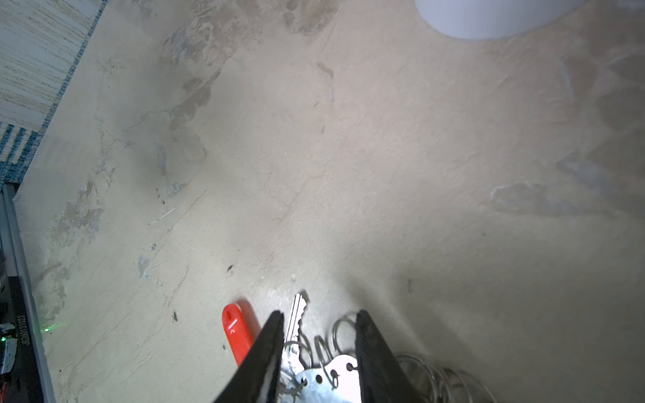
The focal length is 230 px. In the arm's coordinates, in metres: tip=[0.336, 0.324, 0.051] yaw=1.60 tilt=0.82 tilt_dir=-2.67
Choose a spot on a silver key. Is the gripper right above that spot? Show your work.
Silver key: at (292, 365)
Spot straight below the gripper: (342, 312)
Offset right in the image ≈ -0.032 m
Offset up in the image ≈ -0.029 m
Image right, in the arm's axes = (cos(yaw), sin(yaw)) = (cos(1.60), sin(1.60)) = (-0.029, 1.000)
Image up, in the arm's axes = (-sin(yaw), cos(yaw)) = (-1.000, -0.029)
Move = offset right × image right + offset up × image up = -0.032 × (-0.029, 1.000) + (-0.029) × (-1.000, -0.029) = (0.030, -0.031) m
Goal = tip + move = (0.336, 0.324) + (0.030, -0.031) = (0.366, 0.293) m
Distance to move = √(0.030² + (-0.031)²) = 0.043 m
Lined up (within 0.02 m)? 0.043 ≥ 0.02, so no
